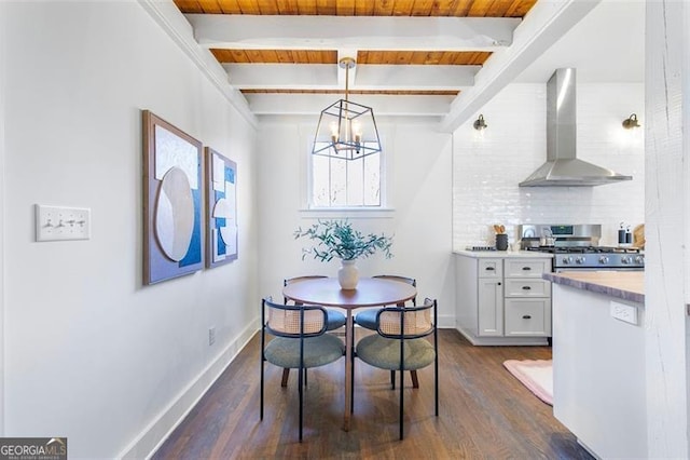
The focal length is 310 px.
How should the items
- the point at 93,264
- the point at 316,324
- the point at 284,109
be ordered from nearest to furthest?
the point at 93,264
the point at 316,324
the point at 284,109

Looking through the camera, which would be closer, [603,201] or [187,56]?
[187,56]

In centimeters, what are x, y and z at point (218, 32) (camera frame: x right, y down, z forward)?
(-85, -131, 208)

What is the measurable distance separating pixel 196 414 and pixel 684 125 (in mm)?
2773

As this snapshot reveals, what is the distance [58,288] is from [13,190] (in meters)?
0.37

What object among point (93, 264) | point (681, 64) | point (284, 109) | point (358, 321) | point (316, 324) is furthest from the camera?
point (284, 109)

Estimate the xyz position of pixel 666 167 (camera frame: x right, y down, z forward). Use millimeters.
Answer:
(1124, -216, 1090)

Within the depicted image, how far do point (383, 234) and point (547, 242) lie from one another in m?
1.93

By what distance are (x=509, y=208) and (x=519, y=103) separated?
128cm

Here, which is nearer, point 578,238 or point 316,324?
point 316,324

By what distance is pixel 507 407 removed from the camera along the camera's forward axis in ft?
6.95

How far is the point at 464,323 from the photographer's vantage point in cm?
352

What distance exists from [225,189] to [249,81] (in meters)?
0.97

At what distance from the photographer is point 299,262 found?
12.3 ft

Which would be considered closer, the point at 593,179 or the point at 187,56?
the point at 187,56

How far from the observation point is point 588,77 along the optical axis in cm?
364

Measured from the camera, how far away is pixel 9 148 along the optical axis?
3.13 ft

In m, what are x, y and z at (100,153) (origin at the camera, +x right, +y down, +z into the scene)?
(-1.04, -0.32, 1.33)

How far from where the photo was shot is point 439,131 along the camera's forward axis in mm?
3762

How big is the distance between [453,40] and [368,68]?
83cm

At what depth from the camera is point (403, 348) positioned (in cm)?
188

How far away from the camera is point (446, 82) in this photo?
2721 mm

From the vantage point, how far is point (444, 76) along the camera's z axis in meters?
2.73
